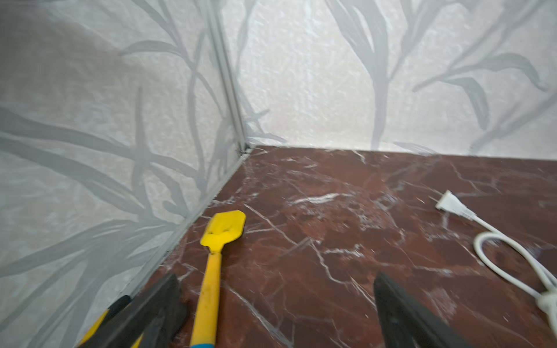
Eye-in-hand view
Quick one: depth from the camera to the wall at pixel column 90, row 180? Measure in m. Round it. 0.29 m
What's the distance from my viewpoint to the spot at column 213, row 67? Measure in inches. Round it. 20 in
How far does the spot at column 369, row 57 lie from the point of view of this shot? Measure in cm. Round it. 42 cm
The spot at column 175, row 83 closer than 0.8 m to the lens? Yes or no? yes
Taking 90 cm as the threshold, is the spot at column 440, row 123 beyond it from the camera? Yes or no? no
